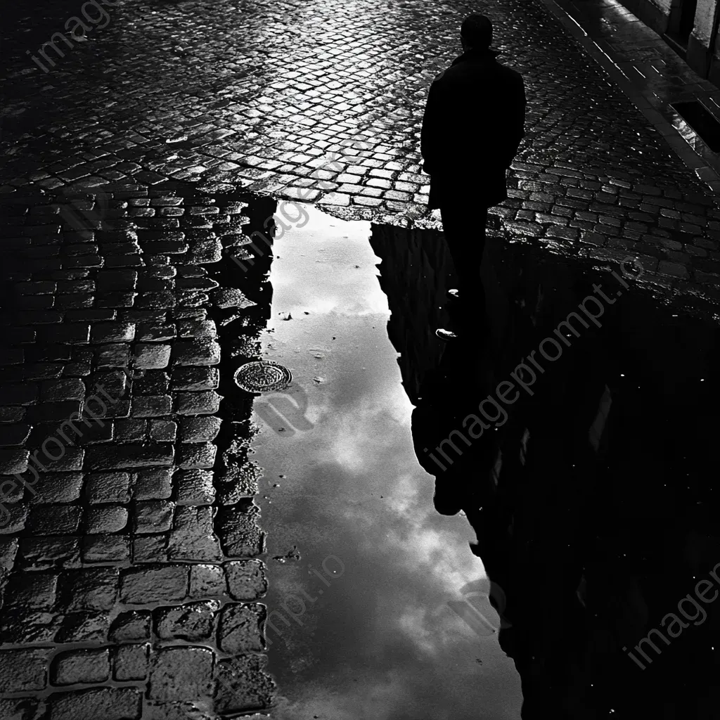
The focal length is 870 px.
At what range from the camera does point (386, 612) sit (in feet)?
14.0

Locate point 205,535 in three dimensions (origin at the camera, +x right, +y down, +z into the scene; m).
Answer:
(-0.82, 0.94, 4.64)

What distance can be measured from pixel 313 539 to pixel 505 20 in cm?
1160

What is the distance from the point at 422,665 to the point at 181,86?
8.57 m

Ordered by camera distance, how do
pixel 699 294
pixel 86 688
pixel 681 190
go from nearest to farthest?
pixel 86 688
pixel 699 294
pixel 681 190

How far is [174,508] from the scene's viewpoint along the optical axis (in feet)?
15.8

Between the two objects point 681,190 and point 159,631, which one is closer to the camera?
point 159,631

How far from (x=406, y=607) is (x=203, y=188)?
17.4ft

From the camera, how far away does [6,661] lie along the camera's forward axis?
3.93 meters

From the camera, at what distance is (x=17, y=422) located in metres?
5.40

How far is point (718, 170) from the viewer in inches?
377

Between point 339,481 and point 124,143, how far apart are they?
18.4ft

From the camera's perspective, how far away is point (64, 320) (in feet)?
21.0

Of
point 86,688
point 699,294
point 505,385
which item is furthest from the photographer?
point 699,294

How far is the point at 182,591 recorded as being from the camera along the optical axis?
4309 millimetres

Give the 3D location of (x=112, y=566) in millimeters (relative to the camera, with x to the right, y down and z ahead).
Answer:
(-1262, 1051, 4430)

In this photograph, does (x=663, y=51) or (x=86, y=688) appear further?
(x=663, y=51)

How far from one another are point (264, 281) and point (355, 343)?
111 centimetres

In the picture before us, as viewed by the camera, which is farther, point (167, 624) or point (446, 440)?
point (446, 440)

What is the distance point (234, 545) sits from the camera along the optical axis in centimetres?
459

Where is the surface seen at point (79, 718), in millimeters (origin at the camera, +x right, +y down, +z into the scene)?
(-1193, 1526, 3705)

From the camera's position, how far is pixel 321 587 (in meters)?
4.39

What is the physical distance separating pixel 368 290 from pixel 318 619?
3.40 metres
